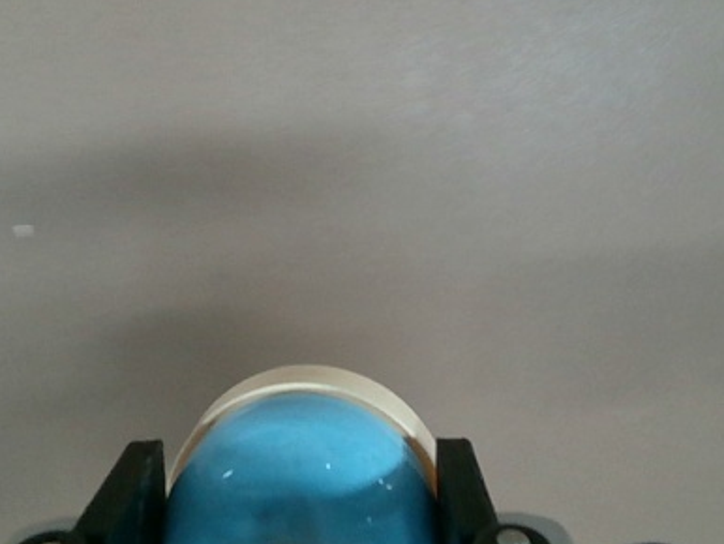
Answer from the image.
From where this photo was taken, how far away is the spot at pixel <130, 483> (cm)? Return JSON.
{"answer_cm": 13.9}
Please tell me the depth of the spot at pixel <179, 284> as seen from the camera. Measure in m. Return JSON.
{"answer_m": 0.293}
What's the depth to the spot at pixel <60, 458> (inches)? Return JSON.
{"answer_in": 12.1}
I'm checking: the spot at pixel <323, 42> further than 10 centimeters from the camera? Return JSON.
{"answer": true}
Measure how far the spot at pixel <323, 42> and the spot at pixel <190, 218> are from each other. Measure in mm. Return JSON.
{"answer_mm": 87}
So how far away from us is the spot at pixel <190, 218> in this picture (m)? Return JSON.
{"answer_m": 0.287}
